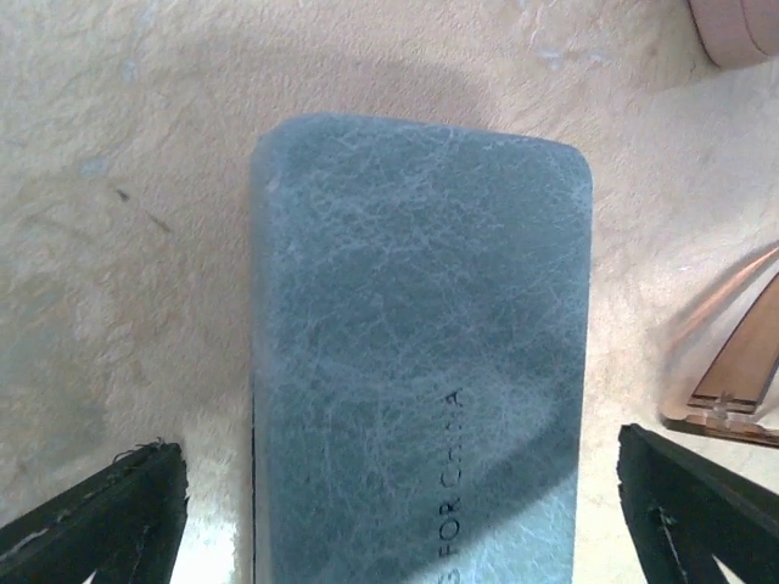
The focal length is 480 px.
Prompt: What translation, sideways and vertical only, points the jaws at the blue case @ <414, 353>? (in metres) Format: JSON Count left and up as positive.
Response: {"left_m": -0.003, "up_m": 0.028}

